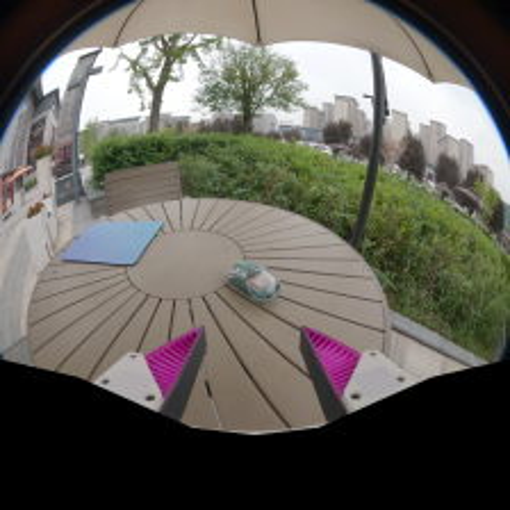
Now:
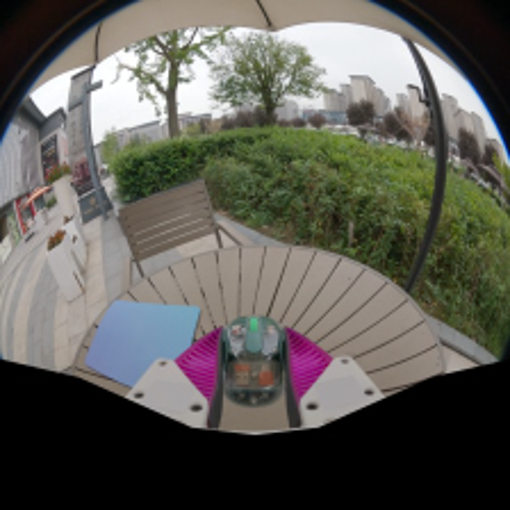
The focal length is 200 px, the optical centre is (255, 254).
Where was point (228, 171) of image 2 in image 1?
[197, 168]
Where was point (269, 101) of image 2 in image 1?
[248, 110]
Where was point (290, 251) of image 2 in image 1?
[235, 203]
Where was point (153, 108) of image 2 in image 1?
[139, 102]
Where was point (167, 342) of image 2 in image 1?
[134, 237]
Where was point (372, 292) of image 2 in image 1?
[297, 225]
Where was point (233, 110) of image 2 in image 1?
[212, 115]
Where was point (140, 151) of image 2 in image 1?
[120, 139]
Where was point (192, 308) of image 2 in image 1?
[157, 222]
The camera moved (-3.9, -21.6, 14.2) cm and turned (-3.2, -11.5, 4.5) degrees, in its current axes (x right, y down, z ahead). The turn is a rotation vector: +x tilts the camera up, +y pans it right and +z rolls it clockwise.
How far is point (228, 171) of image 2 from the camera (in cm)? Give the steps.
Same point in image 1: (197, 168)
Lens distortion: too large to triangulate
Estimated depth ~ 241.0 cm
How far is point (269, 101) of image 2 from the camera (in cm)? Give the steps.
Same point in image 1: (248, 110)
Lens distortion: too large to triangulate
Estimated depth ~ 477.3 cm
